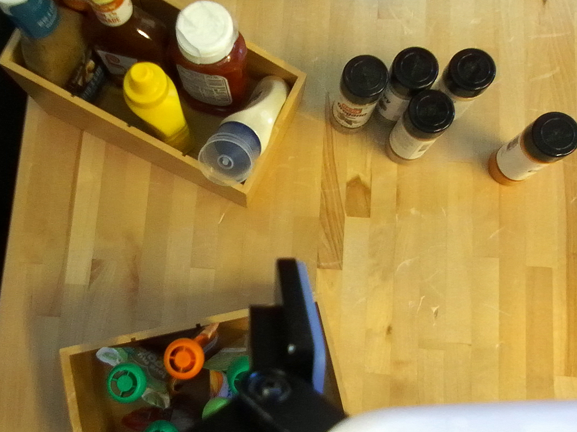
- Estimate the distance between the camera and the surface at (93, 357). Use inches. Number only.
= 20.5
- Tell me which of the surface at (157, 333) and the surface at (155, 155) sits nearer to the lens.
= surface at (157, 333)
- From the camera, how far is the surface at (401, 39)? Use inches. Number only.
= 27.5
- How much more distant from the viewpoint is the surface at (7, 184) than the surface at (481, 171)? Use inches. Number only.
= 6.0
